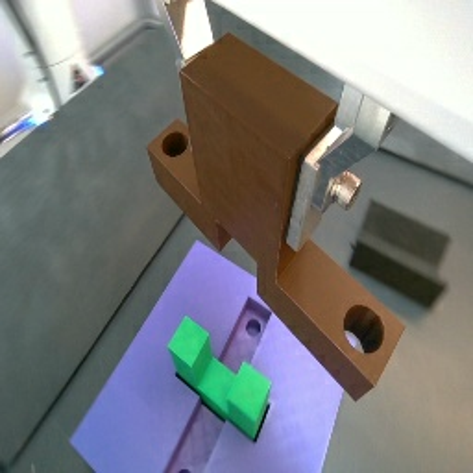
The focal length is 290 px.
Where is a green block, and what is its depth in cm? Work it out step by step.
Pixel: (248, 394)
Edge pixels: (230, 393), (265, 406)
Span in pixels = √((265 - 230)² + (406 - 393)²) = 37 px
Physical span ≈ 3.2 cm
Depth = focal length · physical span / span in pixels = 290 · 3.2 / 37 = 25.1 cm
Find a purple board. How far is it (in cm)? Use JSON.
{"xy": [141, 418], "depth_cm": 30.5}
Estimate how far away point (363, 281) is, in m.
0.43
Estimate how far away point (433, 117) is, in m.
0.06
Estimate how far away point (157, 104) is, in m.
0.49
